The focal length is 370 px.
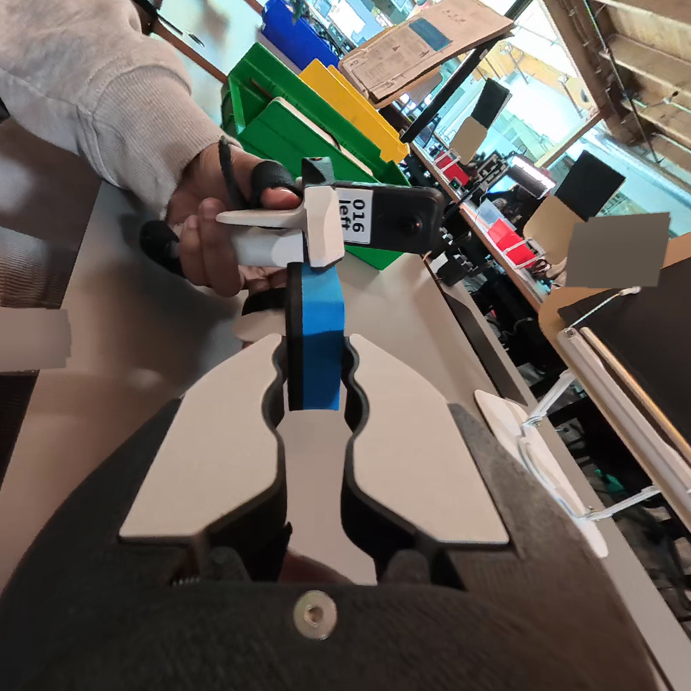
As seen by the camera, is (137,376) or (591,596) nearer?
(591,596)

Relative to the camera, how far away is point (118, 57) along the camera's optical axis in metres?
0.226

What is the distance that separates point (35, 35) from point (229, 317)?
200 millimetres

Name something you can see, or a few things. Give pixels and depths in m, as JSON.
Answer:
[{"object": "block", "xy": [322, 324], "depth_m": 0.131}]

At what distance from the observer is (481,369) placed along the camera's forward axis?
0.628 metres

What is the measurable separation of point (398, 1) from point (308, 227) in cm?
673.8

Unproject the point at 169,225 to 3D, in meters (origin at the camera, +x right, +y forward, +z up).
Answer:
(-0.127, 0.259, 0.086)

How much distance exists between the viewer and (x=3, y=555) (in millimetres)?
123

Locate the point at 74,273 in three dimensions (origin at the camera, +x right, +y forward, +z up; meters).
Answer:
(-0.166, 0.214, 0.044)

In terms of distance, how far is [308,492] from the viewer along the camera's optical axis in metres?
0.234

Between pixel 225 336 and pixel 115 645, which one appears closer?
pixel 115 645

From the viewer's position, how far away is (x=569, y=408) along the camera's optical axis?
199.3cm

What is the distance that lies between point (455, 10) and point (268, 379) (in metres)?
1.584

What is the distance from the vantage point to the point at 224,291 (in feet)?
0.784

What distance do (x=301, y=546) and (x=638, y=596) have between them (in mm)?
522

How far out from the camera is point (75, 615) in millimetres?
49

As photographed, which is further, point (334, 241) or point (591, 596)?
point (334, 241)

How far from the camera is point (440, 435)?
0.288 ft
